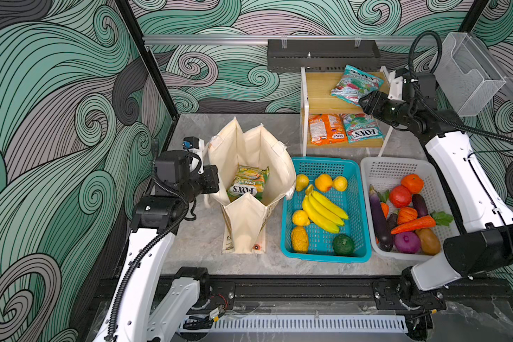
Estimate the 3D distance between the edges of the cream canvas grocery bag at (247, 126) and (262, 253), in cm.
41.9
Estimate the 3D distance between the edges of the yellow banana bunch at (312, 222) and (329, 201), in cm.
9.4
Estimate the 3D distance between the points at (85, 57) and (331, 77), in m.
0.752
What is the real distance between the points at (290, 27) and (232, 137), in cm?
46.8
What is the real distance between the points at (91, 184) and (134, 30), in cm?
55.2
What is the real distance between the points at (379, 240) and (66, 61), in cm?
101.1
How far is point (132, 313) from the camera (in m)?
0.387
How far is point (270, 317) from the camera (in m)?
0.719
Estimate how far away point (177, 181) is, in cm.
51.7
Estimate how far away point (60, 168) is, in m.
0.647
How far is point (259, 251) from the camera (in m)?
0.834
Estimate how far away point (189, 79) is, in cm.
113.4
